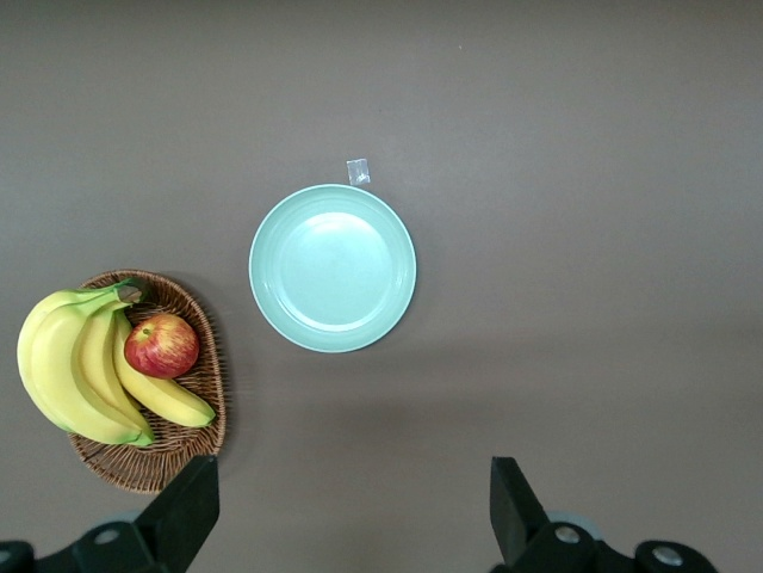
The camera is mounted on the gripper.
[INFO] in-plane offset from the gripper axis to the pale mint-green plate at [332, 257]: 5.5 cm to the left, 6.9 cm up.
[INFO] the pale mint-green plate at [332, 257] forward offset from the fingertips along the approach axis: 40.2 cm.
